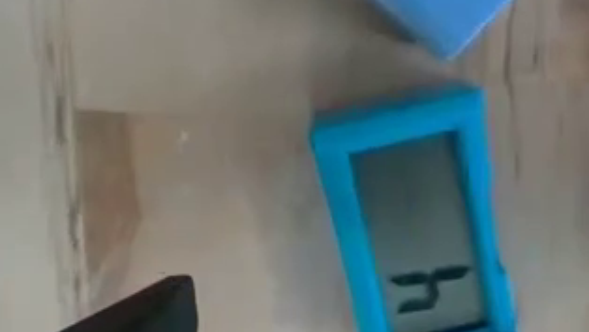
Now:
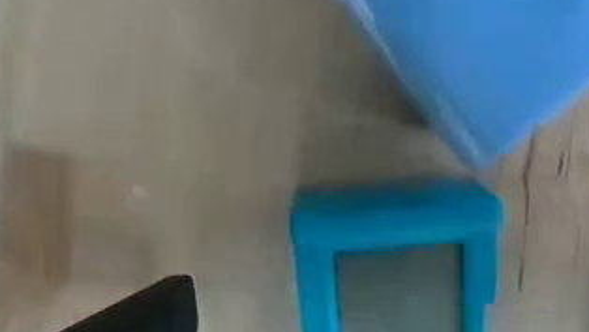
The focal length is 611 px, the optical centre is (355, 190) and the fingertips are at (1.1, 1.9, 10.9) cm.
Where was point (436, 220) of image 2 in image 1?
[429, 114]
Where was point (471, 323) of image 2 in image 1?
[475, 200]
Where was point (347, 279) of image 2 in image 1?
[363, 175]
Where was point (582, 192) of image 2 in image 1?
[558, 75]
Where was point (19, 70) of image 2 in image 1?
[76, 47]
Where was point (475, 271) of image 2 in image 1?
[470, 153]
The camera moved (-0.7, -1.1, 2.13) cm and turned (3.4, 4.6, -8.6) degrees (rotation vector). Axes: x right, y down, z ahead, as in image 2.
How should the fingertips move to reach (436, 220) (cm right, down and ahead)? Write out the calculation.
Match in image 1: (429, 114)
Lens distortion: small
With the camera's turn undone = (429, 114) rotated by (-3.4, -4.6, 8.6) degrees = (387, 159)
Shift in y = 159 − 220 = -61 px
Pixels from centre = 159 − 190 = -31 px
Depth = (focal length × move down − pixels from centre × move ahead) ÷ shift = (611 × (-1.1) − (-31) × 2.13) ÷ (-61) = (-672.1 − (-66.03)) ÷ (-61) = -606.07 ÷ (-61) = 9.9 cm
Right of the camera = (x − centre x) × depth ÷ focal length = (436 − 355) × 9.9 ÷ 611 = 1.3 cm
Down from the camera = (y − centre y) × depth ÷ focal length = (220 − 190) × 9.9 ÷ 611 = 0.5 cm
From the fingertips = (right, down, depth) − fingertips = (1.3, 0.5, 9.9) − (1.1, 1.9, 10.9) = (0.2, -1.4, -1.0) cm
Between the fingers? maybe
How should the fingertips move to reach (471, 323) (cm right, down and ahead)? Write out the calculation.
Match in image 1: (475, 200)
Lens distortion: small
With the camera's turn undone = (475, 200) rotated by (-3.4, -4.6, 8.6) degrees = (420, 250)
Shift in y = 250 − 323 = -73 px
Pixels from centre = 250 − 190 = 60 px
Depth = (focal length × move down − pixels from centre × move ahead) ÷ shift = (611 × (-1.1) − 60 × 2.13) ÷ (-73) = (-672.1 − 127.8) ÷ (-73) = -799.9 ÷ (-73) = 11.0 cm
Right of the camera = (x − centre x) × depth ÷ focal length = (471 − 355) × 11.0 ÷ 611 = 2.1 cm
Down from the camera = (y − centre y) × depth ÷ focal length = (323 − 190) × 11.0 ÷ 611 = 2.4 cm
From the fingertips = (right, down, depth) − fingertips = (2.1, 2.4, 11.0) − (1.1, 1.9, 10.9) = (1.0, 0.5, 0.1) cm
Between the fingers? yes
